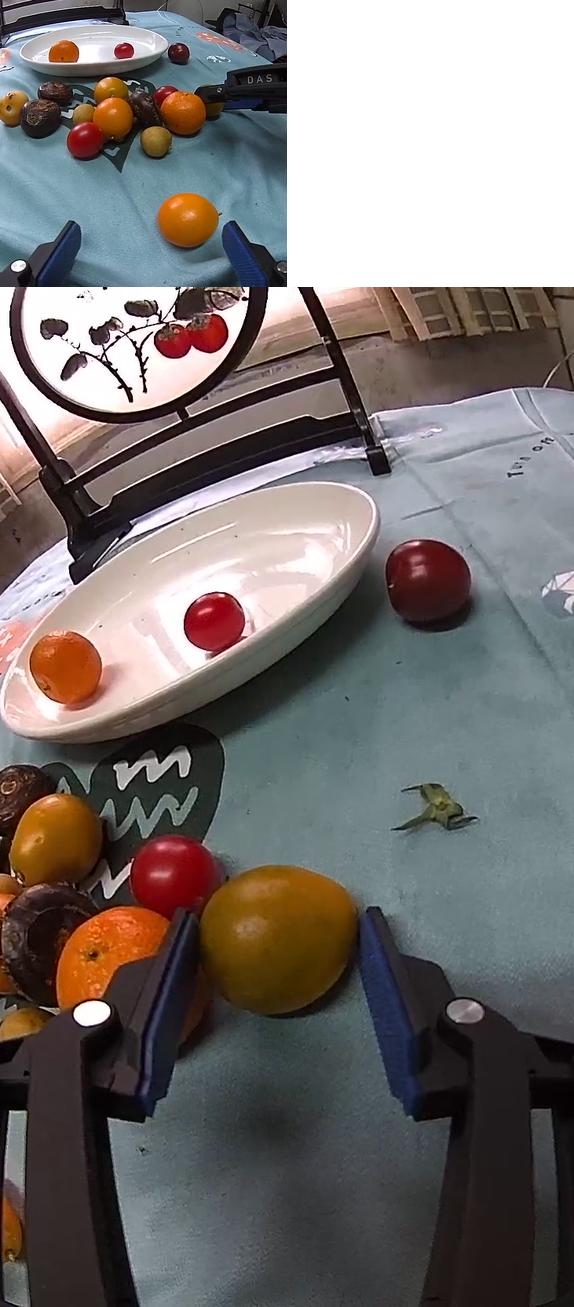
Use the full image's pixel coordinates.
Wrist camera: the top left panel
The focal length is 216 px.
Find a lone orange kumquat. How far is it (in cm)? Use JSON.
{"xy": [187, 219], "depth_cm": 12.1}
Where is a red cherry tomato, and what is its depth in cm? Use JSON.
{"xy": [123, 50], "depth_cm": 29.7}
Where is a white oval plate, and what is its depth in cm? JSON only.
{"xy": [144, 58], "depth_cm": 26.2}
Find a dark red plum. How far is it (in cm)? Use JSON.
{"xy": [178, 53], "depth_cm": 33.5}
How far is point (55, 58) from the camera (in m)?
0.25
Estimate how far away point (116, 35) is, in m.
0.40
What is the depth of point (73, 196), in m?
0.15
